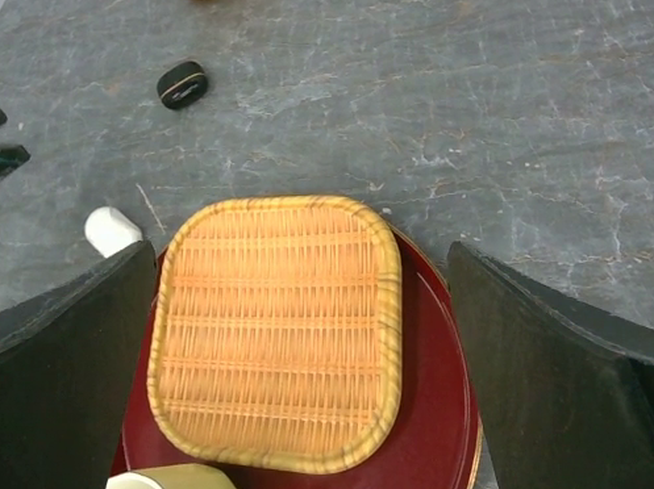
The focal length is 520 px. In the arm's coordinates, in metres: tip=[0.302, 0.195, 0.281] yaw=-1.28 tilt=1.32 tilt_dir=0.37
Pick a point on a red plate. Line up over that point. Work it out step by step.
Red plate: at (428, 458)
Going straight down, the gripper lands at: (413, 356)
Gap right in the image ≈ 0.003 m
Gap up in the image ≈ -0.066 m
Image right, in the arm's axes = (cos(yaw), sin(yaw)) = (cos(-1.28), sin(-1.28)) = (0.287, -0.958)
Image up, in the arm's axes = (-sin(yaw), cos(yaw)) = (0.958, 0.287)
Move = gap right × image right + gap up × image up = 0.003 × (0.287, -0.958) + (-0.066) × (0.958, 0.287) = (-0.062, -0.022) m
Goal = tip + move = (0.302, 0.195) + (-0.062, -0.022) = (0.240, 0.173) m
Distance to move = √((-0.062)² + (-0.022)²) = 0.066 m
Already lined up (within 0.02 m)? 0.066 ≥ 0.02, so no
